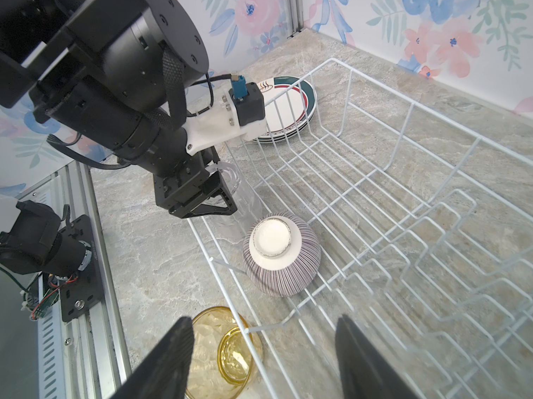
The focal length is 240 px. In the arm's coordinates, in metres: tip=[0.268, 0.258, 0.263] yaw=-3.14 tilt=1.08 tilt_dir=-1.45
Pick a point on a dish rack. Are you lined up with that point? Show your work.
Dish rack: pixel (470, 258)
Where the gripper would land if lowered straight down: (303, 356)
Offset right in the image ≈ 0.226 m
Offset up in the image ≈ 0.096 m
Image right, in the arm's axes = (cos(yaw), sin(yaw)) = (cos(-3.14), sin(-3.14)) = (-1.000, -0.002)
Image up, in the arm's axes = (-sin(yaw), cos(yaw)) = (0.002, -1.000)
Move = offset right * image right + offset up * image up = 0.226 * (-1.000, -0.002) + 0.096 * (0.002, -1.000) = (-0.226, -0.096) m
Target = tip + move = (0.268, 0.258) + (-0.226, -0.096) = (0.042, 0.162) m
Distance to move = sqrt((-0.226)^2 + (-0.096)^2) = 0.246 m
Lined up (within 0.02 m)? 0.246 >= 0.02, so no
